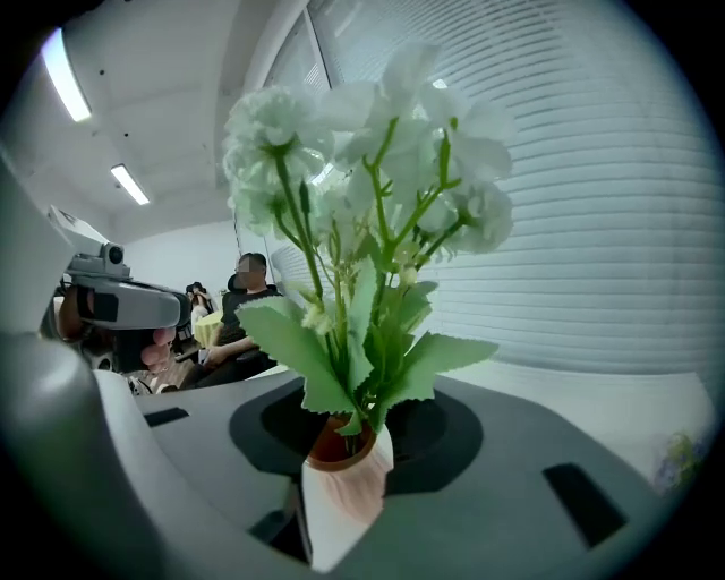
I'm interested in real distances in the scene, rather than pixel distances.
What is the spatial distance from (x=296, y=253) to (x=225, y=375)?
70.5 centimetres

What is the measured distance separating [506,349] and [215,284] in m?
4.419

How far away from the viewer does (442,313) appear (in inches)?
13.20

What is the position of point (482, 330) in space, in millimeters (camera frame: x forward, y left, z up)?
(277, -227, -86)

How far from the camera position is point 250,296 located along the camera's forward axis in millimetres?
1032

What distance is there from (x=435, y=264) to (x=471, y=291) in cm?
8.7

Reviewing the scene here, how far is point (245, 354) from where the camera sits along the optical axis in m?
0.762

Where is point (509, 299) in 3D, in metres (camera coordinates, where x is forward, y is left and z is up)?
(0.231, -0.245, -0.025)

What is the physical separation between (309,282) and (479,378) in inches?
28.34

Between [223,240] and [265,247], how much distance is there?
123.00 inches

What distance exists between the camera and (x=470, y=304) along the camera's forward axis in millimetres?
285

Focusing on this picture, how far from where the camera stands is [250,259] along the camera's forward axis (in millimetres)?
1073

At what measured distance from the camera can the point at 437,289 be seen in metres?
0.331

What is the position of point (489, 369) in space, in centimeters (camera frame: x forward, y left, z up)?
(23.8, -22.3, -14.8)

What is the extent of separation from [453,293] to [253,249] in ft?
6.875

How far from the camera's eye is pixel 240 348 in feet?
2.545

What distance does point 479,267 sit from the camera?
0.259 meters

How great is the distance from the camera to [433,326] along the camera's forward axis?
358 millimetres
